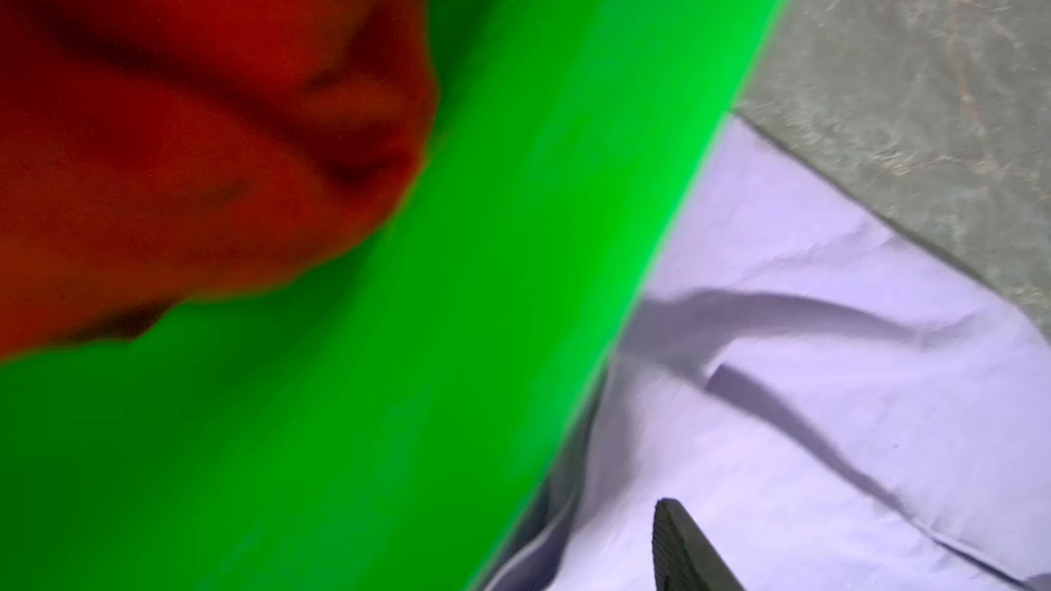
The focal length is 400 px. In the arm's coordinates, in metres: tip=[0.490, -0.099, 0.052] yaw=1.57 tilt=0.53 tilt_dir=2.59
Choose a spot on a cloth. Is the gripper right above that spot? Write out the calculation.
Cloth: at (890, 455)
Spot straight below the gripper: (526, 476)
Error right in the image ≈ 0.163 m
Error up in the image ≈ -0.013 m, ignoring height (the point only appears above the landing spot because of the viewpoint)
Image right, in the arm's axes = (cos(yaw), sin(yaw)) = (cos(1.57), sin(1.57)) = (0.001, 1.000)
Image up, in the arm's axes = (-sin(yaw), cos(yaw)) = (-1.000, 0.001)
Move = error right × image right + error up × image up = 0.163 × (0.001, 1.000) + (-0.013) × (-1.000, 0.001) = (0.013, 0.163) m
Target = tip + move = (0.490, -0.099) + (0.013, 0.163) = (0.503, 0.064) m
Length of the move = √(0.013² + 0.163²) = 0.164 m
Lined up (within 0.02 m)? 0.164 ≥ 0.02, so no
